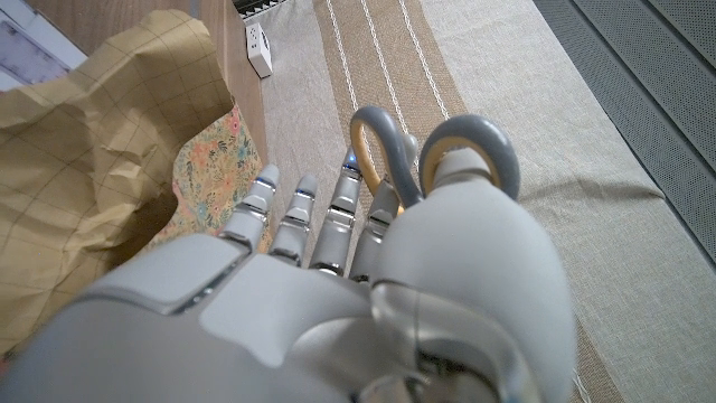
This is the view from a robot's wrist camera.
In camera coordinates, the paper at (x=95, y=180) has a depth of 17.5 centimetres.
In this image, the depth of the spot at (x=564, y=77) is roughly 60.7 centimetres.
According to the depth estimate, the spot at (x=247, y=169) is 30.0 centimetres from the camera.
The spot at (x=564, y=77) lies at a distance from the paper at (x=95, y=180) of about 85.2 centimetres.
